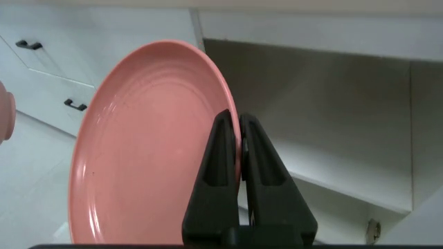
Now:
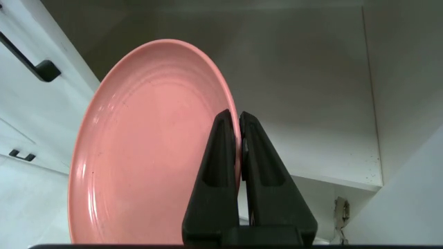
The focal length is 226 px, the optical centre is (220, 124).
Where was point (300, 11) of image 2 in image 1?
[354, 64]
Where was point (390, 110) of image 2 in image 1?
[423, 157]
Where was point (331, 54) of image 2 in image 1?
[379, 105]
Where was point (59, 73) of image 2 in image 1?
hidden
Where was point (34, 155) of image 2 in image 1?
hidden
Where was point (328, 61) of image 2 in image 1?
[375, 110]
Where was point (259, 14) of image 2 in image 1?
[319, 61]
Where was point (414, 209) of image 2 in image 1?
[433, 227]
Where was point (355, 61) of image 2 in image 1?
[398, 113]
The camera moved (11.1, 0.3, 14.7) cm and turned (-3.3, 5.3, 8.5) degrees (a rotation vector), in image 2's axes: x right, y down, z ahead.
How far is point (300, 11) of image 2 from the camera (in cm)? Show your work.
In image 1: (354, 64)
Lens distortion: small
Corrected for the turn = (354, 64) rotated by (3.3, -5.3, -8.5) degrees = (319, 36)
Shift in y = 36 − 11 = 25 px
Pixels from centre = 36 − 124 = -88 px
Depth = (focal length × move down − pixels from centre × move ahead) / shift = (226 × 0.3 − (-88) × 14.7) / 25 = (67.8 − (-1293.6)) / 25 = 1361.4 / 25 = 54.5 cm
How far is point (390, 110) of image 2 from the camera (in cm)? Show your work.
In image 1: (423, 157)
Lens distortion: small
Corrected for the turn = (423, 157) rotated by (3.3, -5.3, -8.5) degrees = (389, 115)
Shift in y = 115 − 110 = 5 px, too small to triangulate
Depth ≈ 28.4 cm
